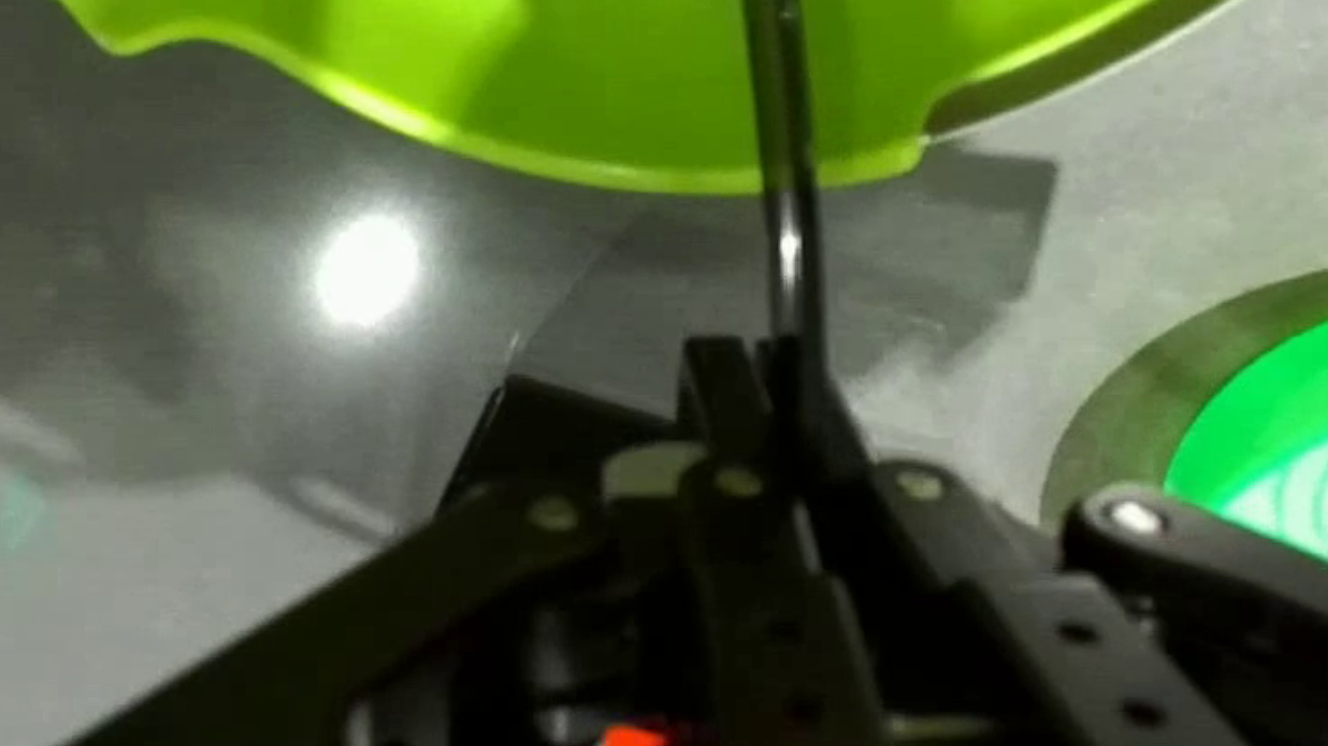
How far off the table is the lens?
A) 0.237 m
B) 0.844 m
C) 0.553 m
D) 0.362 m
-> A
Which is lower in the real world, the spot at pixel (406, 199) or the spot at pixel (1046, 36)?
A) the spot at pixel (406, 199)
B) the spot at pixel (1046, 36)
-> A
